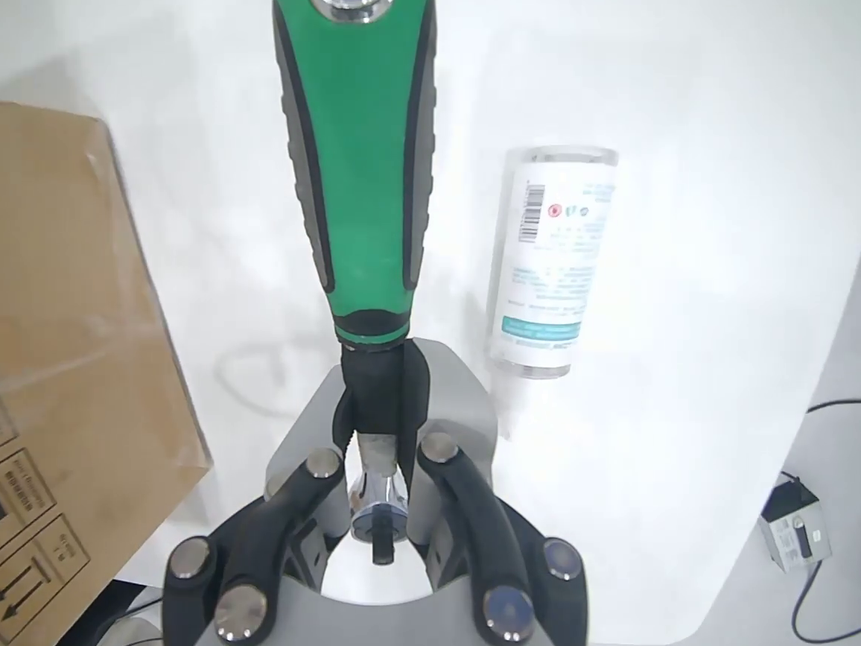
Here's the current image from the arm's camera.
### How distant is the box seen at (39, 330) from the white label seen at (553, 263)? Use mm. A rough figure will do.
approximately 233 millimetres

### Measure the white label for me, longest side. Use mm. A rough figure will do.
approximately 85 millimetres

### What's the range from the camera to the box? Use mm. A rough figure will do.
approximately 164 millimetres

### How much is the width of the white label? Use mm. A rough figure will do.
approximately 38 millimetres

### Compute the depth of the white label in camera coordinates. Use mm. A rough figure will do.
approximately 145 millimetres

